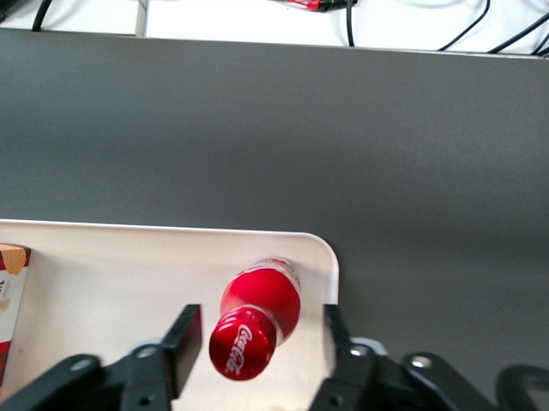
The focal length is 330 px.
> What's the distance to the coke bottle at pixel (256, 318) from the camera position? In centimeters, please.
14.0 cm.
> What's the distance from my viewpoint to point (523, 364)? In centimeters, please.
30.2 cm.
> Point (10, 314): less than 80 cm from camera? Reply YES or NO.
YES.
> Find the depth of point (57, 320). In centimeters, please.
32.3 cm.
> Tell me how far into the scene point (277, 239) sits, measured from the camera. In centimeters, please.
31.9 cm.
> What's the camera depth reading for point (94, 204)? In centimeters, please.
33.2 cm.
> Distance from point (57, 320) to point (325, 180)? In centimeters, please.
29.9 cm.
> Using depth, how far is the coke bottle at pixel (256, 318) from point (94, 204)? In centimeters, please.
26.5 cm.
